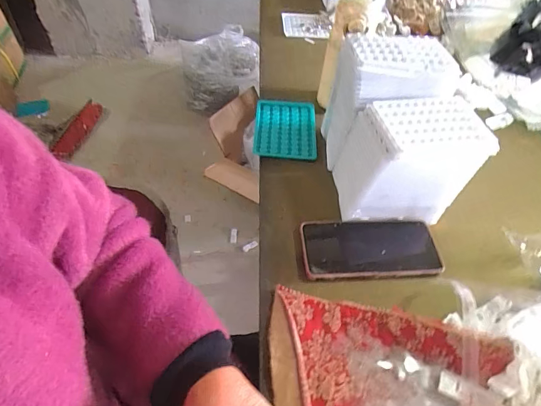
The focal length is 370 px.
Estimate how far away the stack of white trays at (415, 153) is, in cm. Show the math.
Edges: (340, 152), (498, 152)
Real size ~ 19.8 cm
Apparent size = 498 - 340 = 158 px
Depth = focal length * real size / apparent size = 370 * 19.8 / 158 = 46.4 cm
